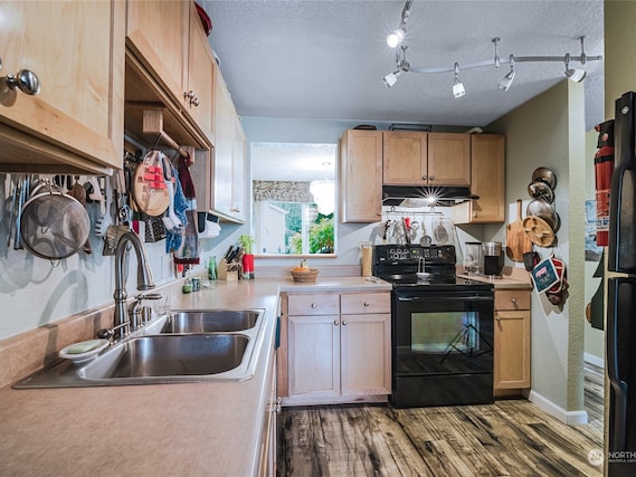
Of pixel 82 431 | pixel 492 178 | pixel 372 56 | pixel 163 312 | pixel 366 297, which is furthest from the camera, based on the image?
pixel 492 178

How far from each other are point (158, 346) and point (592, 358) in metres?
4.22

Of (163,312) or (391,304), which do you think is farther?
(391,304)

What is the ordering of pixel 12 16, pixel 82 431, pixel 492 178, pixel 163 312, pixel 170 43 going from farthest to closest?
pixel 492 178 → pixel 163 312 → pixel 170 43 → pixel 82 431 → pixel 12 16

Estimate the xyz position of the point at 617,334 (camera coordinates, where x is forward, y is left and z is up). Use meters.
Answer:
(1.06, -1.01, -0.33)

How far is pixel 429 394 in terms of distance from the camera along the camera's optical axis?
2366 mm

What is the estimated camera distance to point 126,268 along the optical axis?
1.18m

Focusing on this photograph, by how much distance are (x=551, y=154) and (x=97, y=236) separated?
292 centimetres

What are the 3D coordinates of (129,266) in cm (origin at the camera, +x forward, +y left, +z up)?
(133, 82, -12)

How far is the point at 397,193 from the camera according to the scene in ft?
9.04

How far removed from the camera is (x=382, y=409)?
7.72 ft

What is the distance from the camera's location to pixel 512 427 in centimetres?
214

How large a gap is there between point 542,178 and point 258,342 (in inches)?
97.6

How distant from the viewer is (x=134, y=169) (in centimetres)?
128

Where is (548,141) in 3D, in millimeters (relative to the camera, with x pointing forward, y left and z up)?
(2387, -1750, 739)

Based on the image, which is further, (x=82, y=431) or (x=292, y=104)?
(x=292, y=104)

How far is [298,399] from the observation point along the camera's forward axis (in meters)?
2.33

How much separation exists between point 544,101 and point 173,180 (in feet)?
9.00

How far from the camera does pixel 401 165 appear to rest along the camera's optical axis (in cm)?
275

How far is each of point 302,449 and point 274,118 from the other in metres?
2.64

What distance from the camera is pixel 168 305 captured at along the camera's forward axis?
1411mm

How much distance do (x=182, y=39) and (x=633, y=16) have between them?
1.74 metres

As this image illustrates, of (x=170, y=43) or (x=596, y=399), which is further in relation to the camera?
(x=596, y=399)
